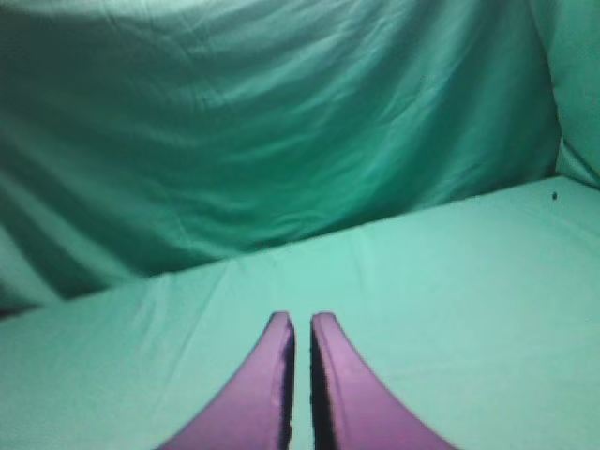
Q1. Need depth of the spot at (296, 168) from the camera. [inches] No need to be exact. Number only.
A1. 30

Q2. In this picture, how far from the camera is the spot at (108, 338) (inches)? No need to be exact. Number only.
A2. 27

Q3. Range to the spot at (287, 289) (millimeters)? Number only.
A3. 630

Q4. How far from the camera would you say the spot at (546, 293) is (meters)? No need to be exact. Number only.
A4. 0.45

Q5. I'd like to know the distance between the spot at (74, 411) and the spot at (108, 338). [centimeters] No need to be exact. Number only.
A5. 15

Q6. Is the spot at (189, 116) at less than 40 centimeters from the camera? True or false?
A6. False.

